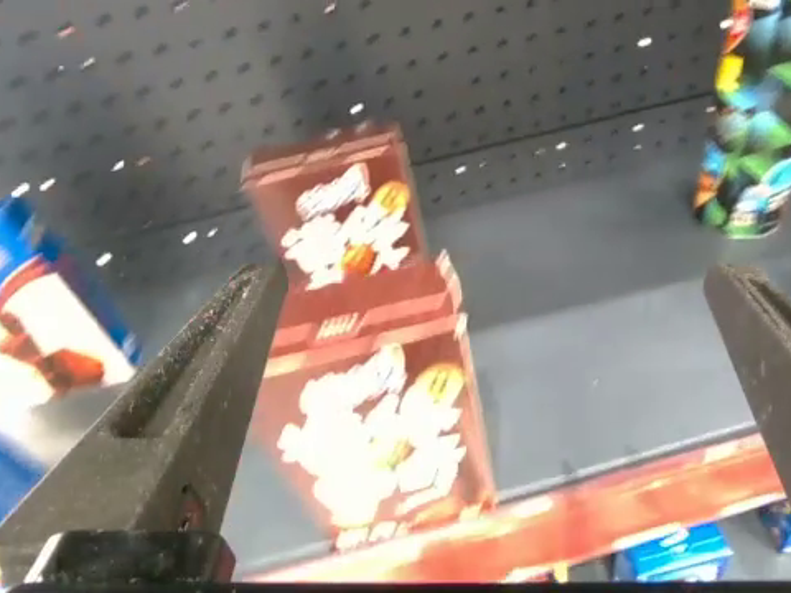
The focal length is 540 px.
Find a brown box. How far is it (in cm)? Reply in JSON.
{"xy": [330, 190], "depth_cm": 30.1}
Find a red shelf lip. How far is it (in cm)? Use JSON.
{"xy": [569, 526], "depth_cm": 29.5}
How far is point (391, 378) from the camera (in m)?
0.204
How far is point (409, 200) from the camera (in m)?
0.320
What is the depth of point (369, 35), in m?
0.393
